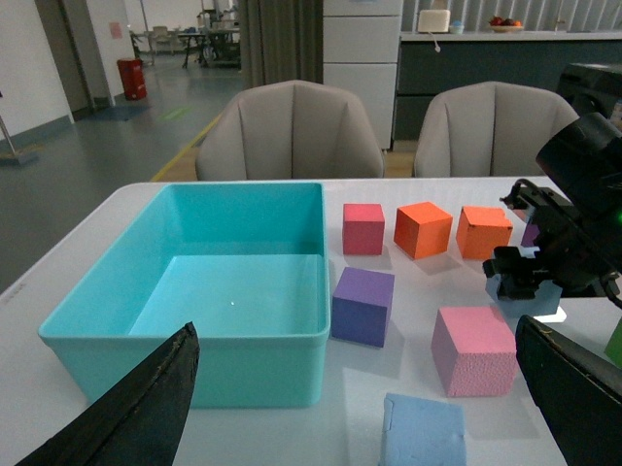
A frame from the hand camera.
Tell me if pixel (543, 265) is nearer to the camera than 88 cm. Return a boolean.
true

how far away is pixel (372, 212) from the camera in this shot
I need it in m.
about 0.577 m

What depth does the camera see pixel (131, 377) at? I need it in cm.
about 7.8 cm

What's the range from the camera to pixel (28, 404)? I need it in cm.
about 37.2 cm

